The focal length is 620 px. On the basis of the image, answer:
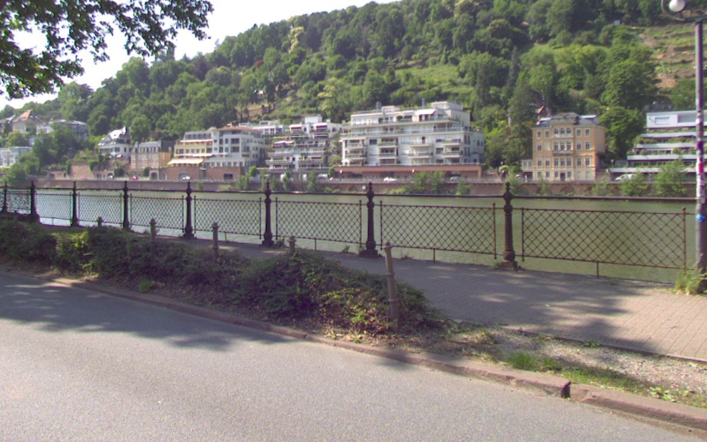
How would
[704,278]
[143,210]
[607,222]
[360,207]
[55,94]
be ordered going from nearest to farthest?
[704,278] → [607,222] → [360,207] → [143,210] → [55,94]

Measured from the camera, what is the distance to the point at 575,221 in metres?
9.33

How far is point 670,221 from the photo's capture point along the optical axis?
8.68m

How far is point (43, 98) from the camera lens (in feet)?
96.5

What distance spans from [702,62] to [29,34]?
101 feet

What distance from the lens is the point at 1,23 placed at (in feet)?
83.5

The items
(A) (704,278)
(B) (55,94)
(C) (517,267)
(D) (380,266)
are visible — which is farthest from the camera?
(B) (55,94)

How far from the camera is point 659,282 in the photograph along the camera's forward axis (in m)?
8.73

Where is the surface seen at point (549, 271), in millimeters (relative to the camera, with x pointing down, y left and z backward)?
(694, -2815, -9662)

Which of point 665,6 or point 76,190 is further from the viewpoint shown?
point 76,190

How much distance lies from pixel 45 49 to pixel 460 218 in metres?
23.1

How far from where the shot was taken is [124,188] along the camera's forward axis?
15.4m

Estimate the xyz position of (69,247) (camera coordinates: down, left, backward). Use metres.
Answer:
(0.43, 4.49, -9.51)

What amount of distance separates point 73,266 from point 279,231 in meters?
4.30

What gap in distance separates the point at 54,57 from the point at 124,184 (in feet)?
48.7

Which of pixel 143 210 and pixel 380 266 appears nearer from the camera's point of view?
pixel 380 266

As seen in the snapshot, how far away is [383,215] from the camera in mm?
11197

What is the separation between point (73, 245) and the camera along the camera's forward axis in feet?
31.2

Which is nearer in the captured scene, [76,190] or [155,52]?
[76,190]

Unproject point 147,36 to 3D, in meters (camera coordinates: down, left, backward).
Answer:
(-6.51, 7.49, -21.57)

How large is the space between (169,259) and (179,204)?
612cm

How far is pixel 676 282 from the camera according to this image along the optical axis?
8.79 metres

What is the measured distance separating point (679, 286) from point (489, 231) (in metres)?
2.62
